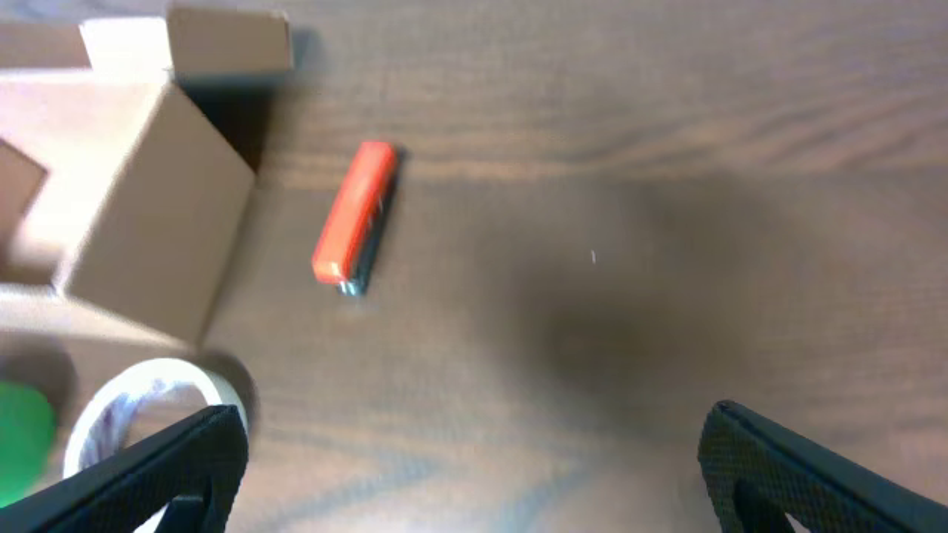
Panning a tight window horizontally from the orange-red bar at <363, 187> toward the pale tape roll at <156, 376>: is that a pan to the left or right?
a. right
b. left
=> b.
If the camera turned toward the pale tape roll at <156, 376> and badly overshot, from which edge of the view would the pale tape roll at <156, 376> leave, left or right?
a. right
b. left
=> a.
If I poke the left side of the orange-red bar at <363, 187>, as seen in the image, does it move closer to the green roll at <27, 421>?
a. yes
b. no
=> b.
